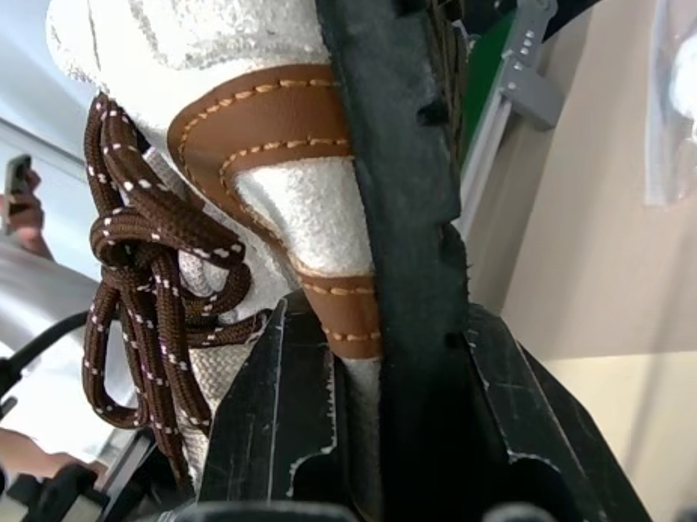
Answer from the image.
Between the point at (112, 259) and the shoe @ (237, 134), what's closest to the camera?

shoe @ (237, 134)

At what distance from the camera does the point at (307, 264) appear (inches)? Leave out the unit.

2.8

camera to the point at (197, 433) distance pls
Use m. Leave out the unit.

0.126

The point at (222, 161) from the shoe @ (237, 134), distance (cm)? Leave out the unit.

0.5

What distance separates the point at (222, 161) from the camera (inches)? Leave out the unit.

2.9

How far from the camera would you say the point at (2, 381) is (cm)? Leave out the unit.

16.8

